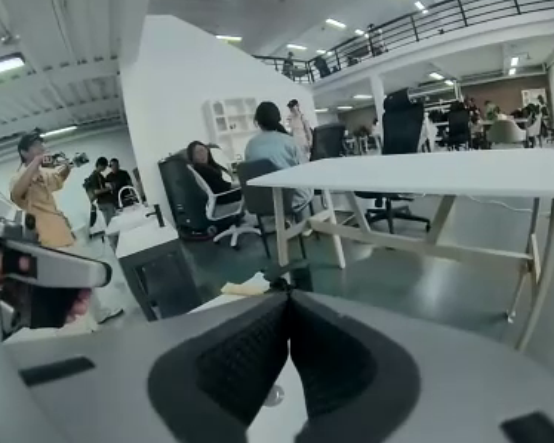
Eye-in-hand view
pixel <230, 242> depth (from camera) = 2308 mm
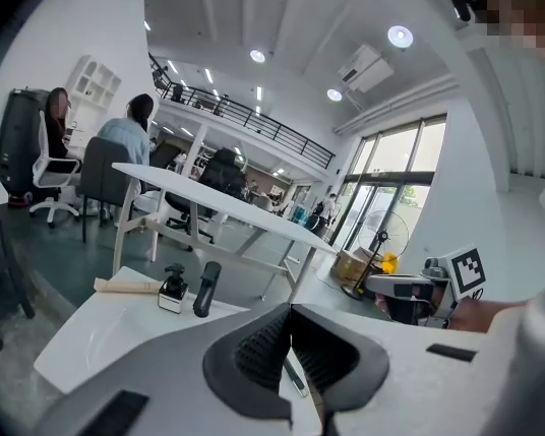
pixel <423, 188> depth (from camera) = 2261 mm
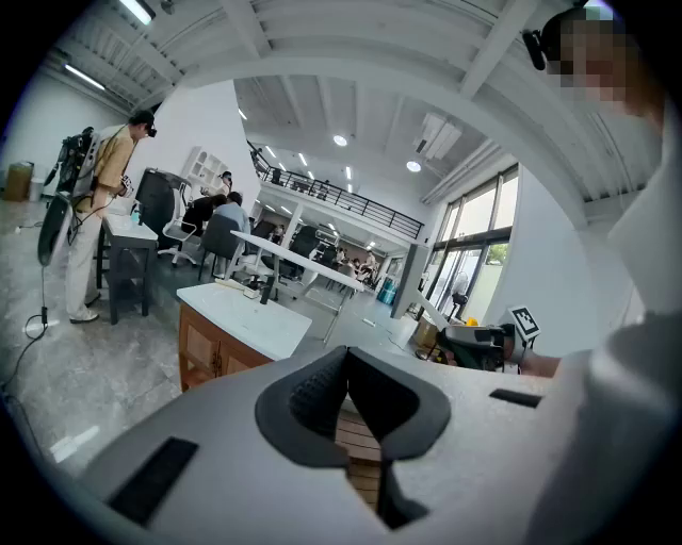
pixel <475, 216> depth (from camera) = 3438 mm
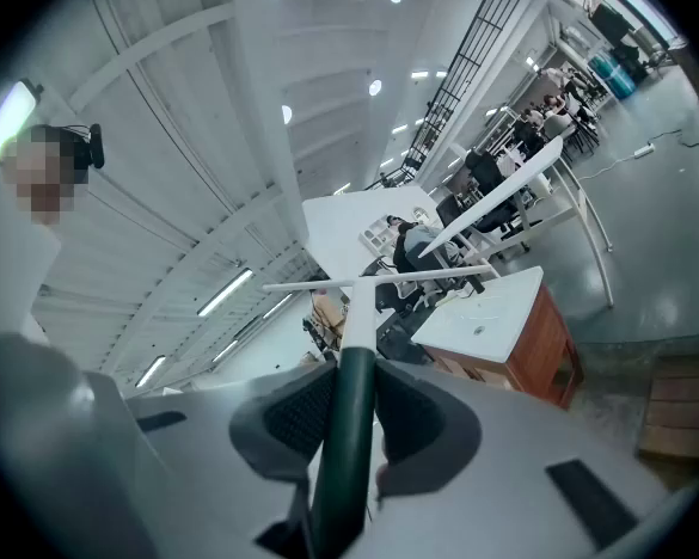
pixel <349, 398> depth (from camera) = 91 mm
